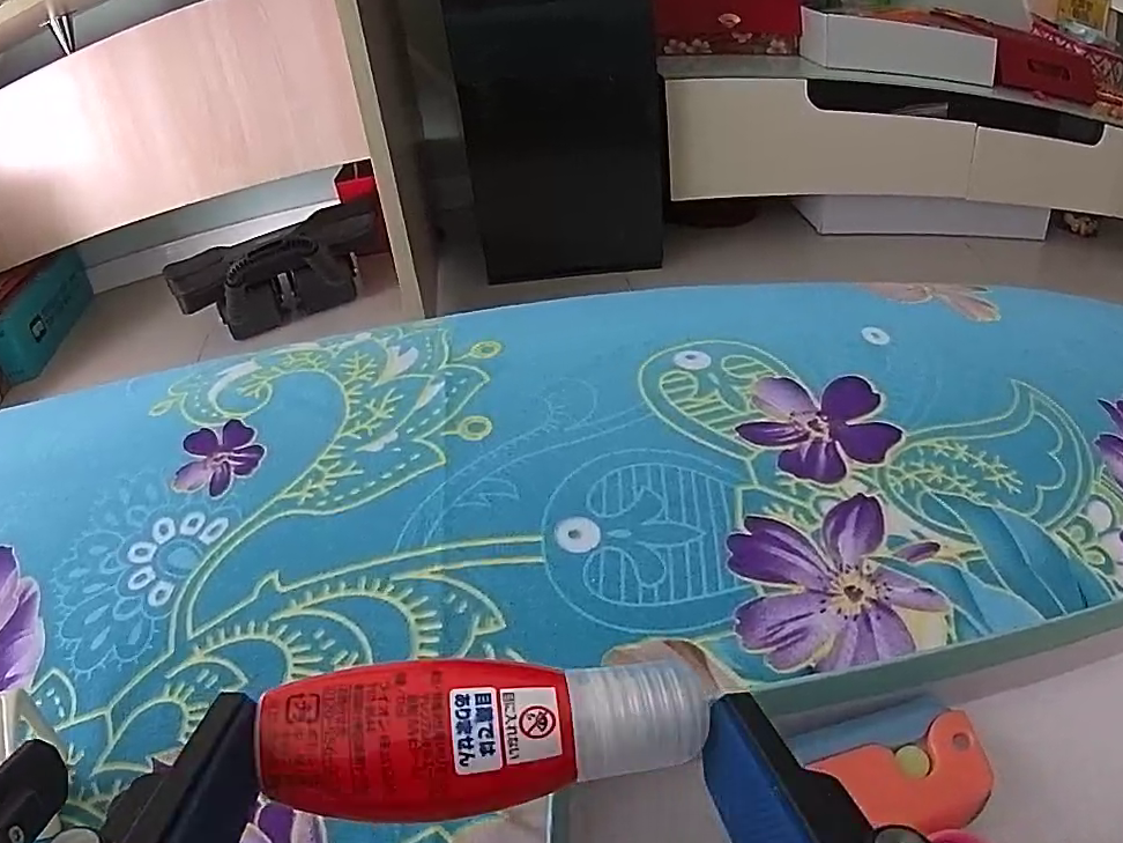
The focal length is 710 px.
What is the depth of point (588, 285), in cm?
117.6
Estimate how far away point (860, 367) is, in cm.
26.8
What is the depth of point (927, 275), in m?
1.096
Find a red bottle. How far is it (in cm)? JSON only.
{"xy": [437, 747], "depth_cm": 10.6}
